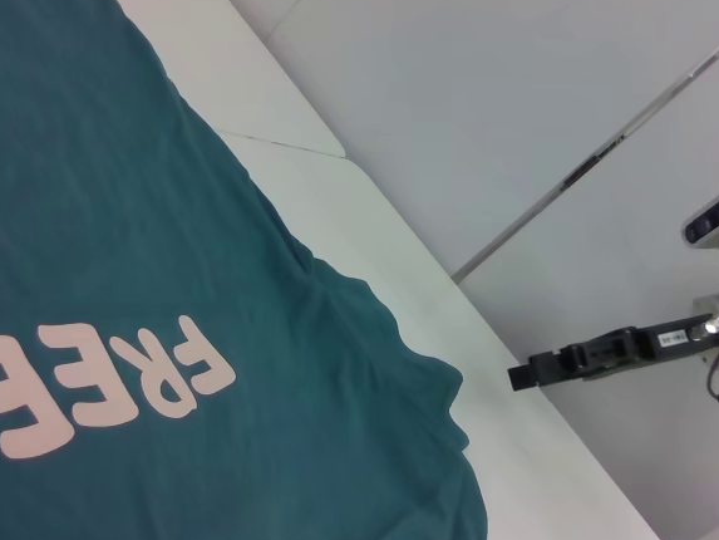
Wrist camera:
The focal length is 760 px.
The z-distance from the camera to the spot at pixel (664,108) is 0.749 m.
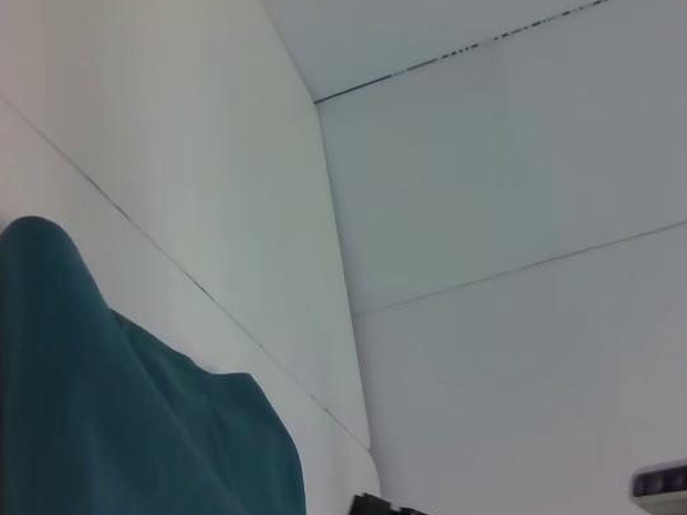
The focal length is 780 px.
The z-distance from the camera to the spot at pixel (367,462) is 0.920 m.
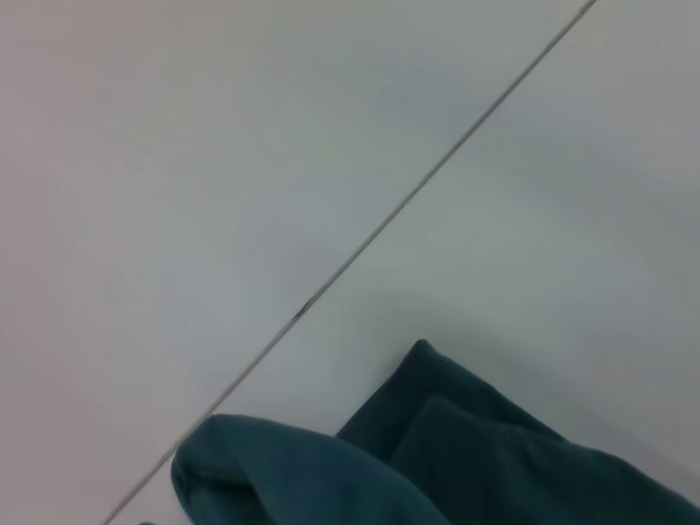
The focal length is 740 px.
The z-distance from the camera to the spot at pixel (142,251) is 0.470 m.
